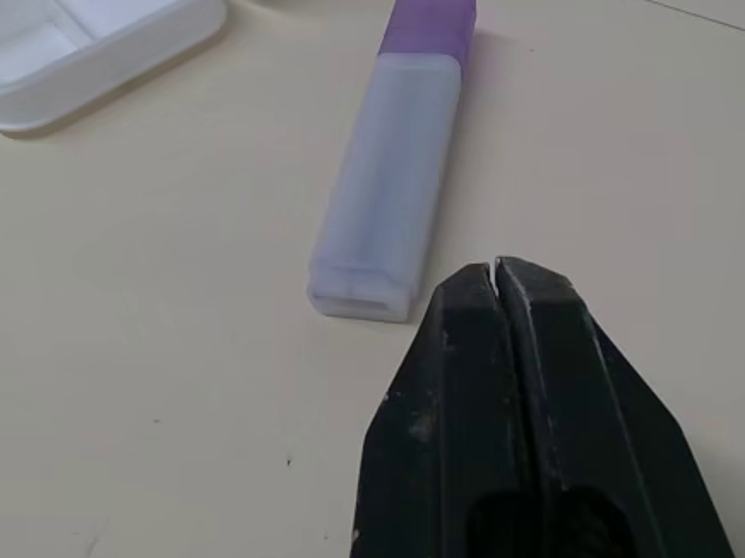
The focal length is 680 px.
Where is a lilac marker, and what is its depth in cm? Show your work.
Position in the image: (393, 163)
Edges: (350, 140), (443, 162)
Size in pixels = √((443 - 350)² + (162 - 140)²) = 96 px
True size ≈ 2.6 cm
Distance from the camera = focal length × true size / size in pixels = 680 × 2.6 / 96 = 18.4 cm
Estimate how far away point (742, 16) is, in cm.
22.5
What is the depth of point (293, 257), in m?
0.165
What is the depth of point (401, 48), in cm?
20.0
